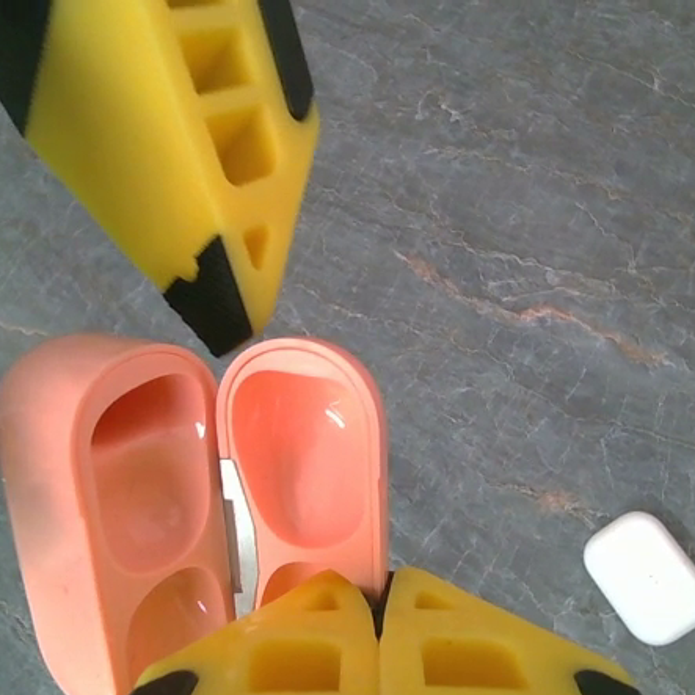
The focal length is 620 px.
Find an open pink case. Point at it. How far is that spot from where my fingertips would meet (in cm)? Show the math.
Where the fingertips would meet: pixel (385, 602), depth ~ 9.3 cm
Open pink case: pixel (171, 502), depth ~ 8.2 cm
Ahead = object depth - fingertip depth = 8.2 - 9.3 = -1.1 cm
Right of the fingertips ~ -2.9 cm
Down from the fingertips ~ -1.7 cm
Straight-line distance = sqrt(ahead**2 + right**2 + down**2) = sqrt((-1.1)**2 + (-2.9)**2 + (-1.7)**2) = 3.5 cm
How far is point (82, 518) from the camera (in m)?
0.070
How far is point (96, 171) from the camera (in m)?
0.097
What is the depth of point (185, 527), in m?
0.083
